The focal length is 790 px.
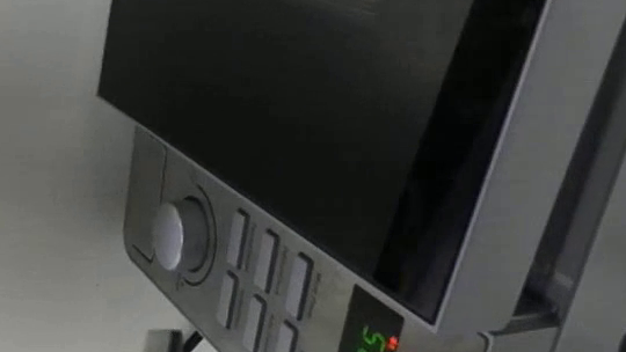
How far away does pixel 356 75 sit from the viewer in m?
0.228

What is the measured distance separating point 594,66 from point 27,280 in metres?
0.305

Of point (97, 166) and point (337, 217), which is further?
point (97, 166)

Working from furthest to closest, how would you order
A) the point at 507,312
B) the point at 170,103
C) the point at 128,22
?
1. the point at 128,22
2. the point at 170,103
3. the point at 507,312

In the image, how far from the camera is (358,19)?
0.750 feet

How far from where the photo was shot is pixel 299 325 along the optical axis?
279mm

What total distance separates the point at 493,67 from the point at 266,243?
0.424 feet

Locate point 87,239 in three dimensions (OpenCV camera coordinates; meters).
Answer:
(-0.119, 0.033, 0.410)

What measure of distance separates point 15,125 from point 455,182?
0.249 meters

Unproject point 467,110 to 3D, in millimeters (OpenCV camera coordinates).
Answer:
(36, -15, 195)

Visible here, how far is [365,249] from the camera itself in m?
0.219

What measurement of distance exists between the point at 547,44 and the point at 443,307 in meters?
0.065

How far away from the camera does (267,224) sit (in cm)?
29.6

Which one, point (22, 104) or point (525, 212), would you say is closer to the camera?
point (525, 212)

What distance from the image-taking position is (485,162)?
0.623 feet

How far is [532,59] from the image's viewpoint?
182 mm

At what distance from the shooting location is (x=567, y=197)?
0.223 metres

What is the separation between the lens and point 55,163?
38.7cm

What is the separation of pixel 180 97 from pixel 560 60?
0.162m

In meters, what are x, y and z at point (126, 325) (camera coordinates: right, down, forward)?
(-0.106, 0.086, 0.440)

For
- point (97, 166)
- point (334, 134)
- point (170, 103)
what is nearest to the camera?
point (334, 134)

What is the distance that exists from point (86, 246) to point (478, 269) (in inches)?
10.53
